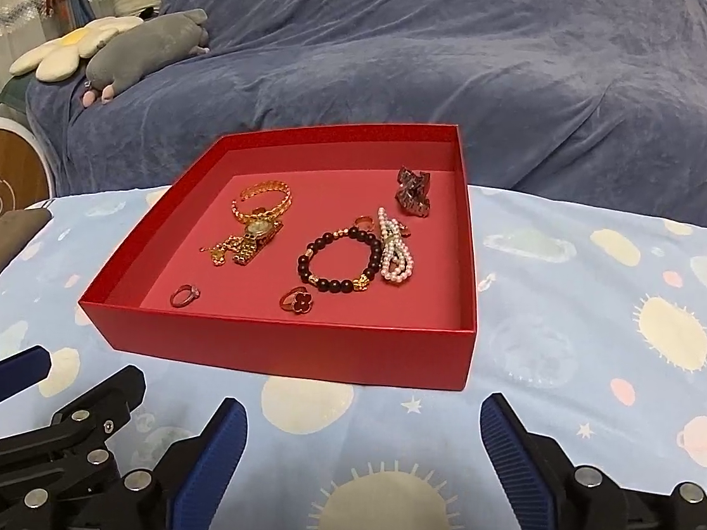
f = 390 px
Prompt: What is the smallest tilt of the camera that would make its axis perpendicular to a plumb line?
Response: 42 deg.

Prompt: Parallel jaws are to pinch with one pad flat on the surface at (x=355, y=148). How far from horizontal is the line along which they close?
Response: 6 deg.

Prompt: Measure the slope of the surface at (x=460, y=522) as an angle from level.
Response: 0 deg.

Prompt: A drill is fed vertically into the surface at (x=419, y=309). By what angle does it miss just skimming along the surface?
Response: 88 deg.

